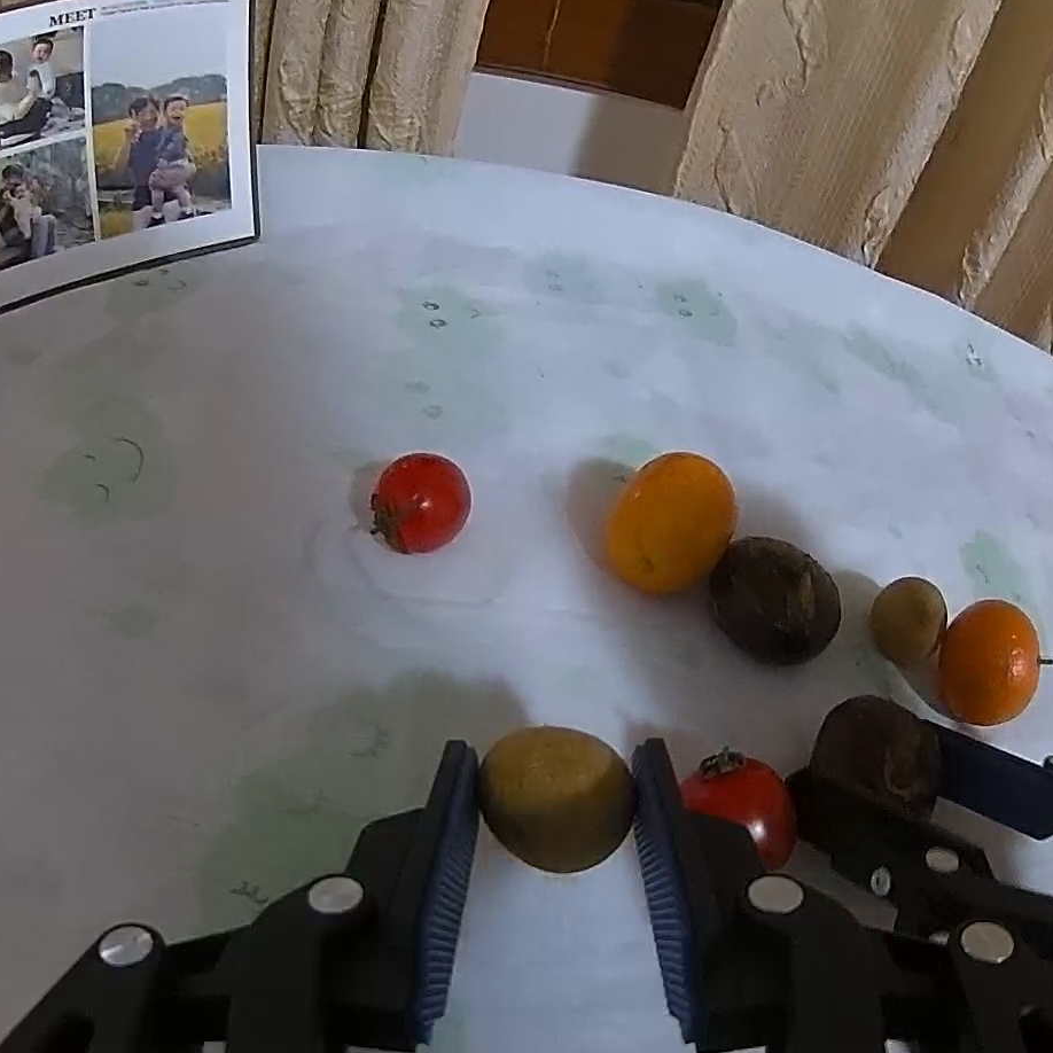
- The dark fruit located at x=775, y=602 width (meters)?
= 0.04
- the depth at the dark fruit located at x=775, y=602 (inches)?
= 7
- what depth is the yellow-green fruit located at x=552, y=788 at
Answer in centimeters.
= 11
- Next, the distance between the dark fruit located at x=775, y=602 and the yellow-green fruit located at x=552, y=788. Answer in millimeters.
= 102
